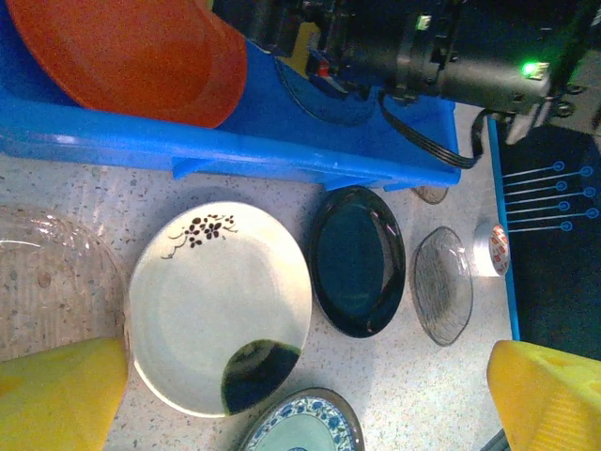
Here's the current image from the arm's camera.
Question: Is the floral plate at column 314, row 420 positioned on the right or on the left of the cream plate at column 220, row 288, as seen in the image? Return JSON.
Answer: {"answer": "right"}

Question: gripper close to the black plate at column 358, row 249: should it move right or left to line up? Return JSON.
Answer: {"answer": "right"}

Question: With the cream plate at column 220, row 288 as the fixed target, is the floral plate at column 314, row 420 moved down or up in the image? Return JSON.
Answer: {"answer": "up"}

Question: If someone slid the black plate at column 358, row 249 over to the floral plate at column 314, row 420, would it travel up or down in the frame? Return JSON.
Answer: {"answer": "down"}

